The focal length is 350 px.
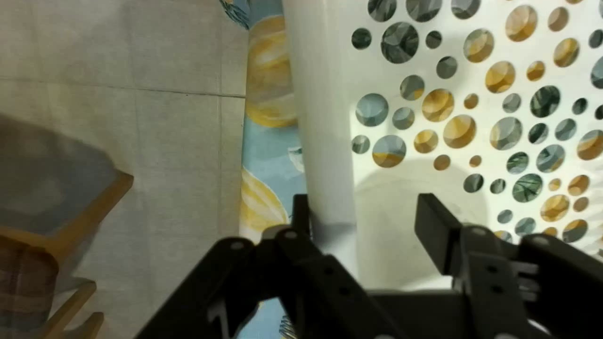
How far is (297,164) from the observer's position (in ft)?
0.848

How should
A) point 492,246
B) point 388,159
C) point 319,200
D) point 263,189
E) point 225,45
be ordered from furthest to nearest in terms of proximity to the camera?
point 225,45
point 263,189
point 388,159
point 319,200
point 492,246

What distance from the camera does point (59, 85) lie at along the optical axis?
91.8 cm

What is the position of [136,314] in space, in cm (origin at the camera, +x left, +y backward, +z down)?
(58.6, -120.8, 49.8)

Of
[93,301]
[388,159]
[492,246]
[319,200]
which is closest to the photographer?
[492,246]

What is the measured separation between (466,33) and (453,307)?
0.593ft

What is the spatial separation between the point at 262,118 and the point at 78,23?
0.887m

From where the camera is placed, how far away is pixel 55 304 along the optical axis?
113.0 centimetres

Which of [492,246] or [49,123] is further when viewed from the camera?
[49,123]

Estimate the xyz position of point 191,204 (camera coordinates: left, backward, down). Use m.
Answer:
(0.347, -1.069, 0.098)

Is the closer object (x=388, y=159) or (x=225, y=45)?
(x=388, y=159)

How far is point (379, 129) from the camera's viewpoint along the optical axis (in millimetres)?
231

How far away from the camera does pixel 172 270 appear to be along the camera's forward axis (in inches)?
45.36

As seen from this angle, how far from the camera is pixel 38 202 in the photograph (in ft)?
3.396

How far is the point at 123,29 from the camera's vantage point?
34.51 inches

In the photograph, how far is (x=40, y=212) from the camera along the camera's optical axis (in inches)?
41.22

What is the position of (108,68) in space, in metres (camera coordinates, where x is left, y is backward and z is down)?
(0.515, -0.909, -0.274)

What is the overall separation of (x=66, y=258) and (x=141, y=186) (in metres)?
0.361

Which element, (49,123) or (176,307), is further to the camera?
(49,123)

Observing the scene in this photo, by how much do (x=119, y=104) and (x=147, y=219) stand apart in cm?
35.9

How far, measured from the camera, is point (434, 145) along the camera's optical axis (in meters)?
0.243

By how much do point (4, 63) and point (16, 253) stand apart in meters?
0.575

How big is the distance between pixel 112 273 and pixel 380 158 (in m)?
1.187
